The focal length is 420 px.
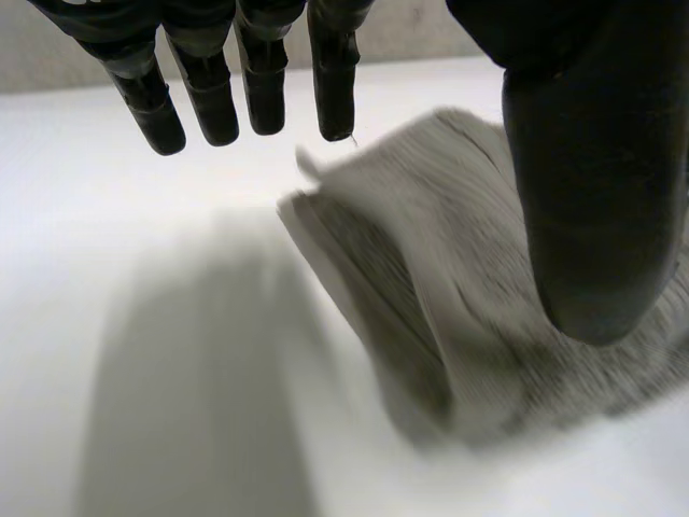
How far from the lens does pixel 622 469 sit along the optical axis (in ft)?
0.771

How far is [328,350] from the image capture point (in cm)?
28.5

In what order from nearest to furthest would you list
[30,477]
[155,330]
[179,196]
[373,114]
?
[30,477]
[155,330]
[179,196]
[373,114]

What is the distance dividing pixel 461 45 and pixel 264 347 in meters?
0.716

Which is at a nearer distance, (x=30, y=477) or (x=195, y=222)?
(x=30, y=477)

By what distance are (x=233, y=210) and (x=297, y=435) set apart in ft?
0.702

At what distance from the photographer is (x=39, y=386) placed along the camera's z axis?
0.251 meters

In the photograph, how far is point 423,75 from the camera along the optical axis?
68.0cm

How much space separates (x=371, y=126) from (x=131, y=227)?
0.301 m

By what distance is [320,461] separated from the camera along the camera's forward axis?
9.13 inches

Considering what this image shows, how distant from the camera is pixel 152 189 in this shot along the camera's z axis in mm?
394

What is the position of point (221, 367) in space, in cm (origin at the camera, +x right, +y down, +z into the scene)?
(-7.9, 6.7, 26.8)

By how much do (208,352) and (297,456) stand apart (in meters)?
0.090

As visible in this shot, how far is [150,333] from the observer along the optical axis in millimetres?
281

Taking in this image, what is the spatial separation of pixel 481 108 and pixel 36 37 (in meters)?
0.609

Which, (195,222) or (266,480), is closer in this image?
(266,480)

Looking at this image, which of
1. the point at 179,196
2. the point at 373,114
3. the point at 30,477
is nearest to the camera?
the point at 30,477

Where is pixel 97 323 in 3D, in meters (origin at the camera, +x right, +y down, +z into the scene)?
(-0.168, 0.042, 0.284)

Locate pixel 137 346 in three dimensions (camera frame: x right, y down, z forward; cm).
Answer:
(-13.5, 5.5, 27.3)

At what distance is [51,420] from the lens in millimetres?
237

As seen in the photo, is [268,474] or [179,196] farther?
[179,196]

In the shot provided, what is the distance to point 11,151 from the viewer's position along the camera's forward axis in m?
0.423

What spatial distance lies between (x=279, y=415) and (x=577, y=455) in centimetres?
17.4
